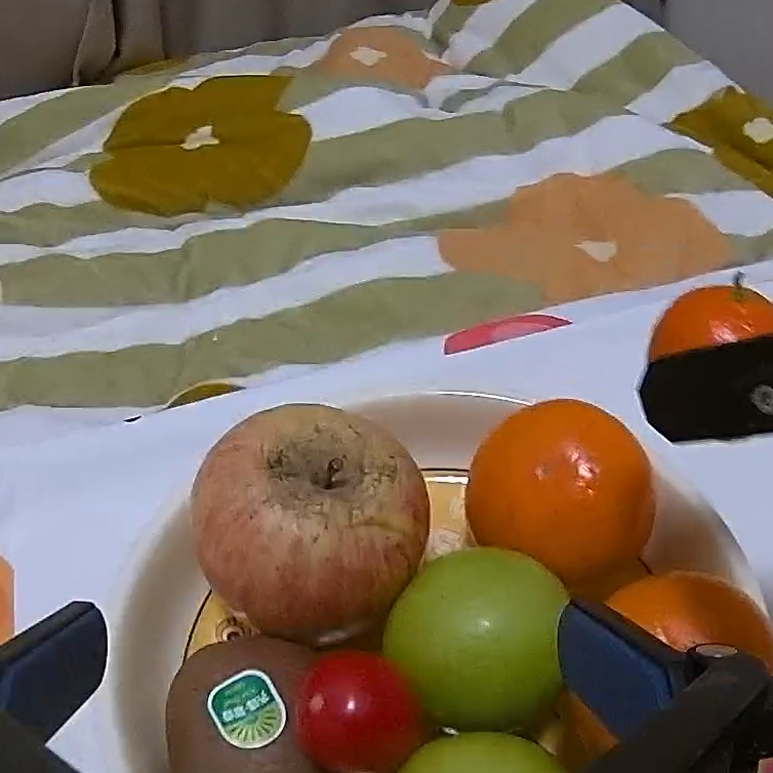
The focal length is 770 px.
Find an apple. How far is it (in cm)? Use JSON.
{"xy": [310, 521], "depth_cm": 19.8}
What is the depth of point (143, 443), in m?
0.33
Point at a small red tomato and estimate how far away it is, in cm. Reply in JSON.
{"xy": [358, 713], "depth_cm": 17.1}
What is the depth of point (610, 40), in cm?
92.5
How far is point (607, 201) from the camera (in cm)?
71.1
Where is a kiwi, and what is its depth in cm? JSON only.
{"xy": [243, 736], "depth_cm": 18.1}
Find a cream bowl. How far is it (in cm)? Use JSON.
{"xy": [140, 608], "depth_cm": 22.5}
